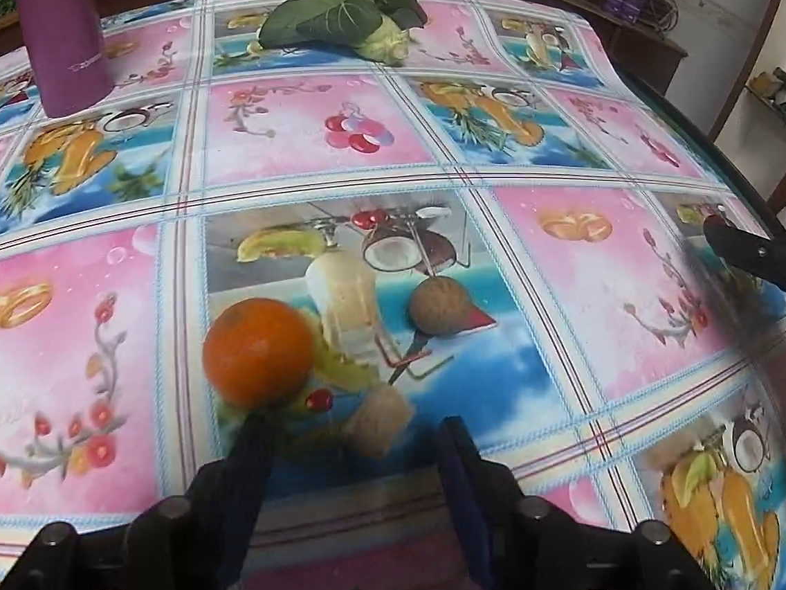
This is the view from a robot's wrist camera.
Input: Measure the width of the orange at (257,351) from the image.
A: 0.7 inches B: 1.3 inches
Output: B: 1.3 inches
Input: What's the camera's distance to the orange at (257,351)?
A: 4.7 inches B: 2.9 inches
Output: A: 4.7 inches
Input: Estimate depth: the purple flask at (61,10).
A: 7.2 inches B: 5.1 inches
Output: A: 7.2 inches
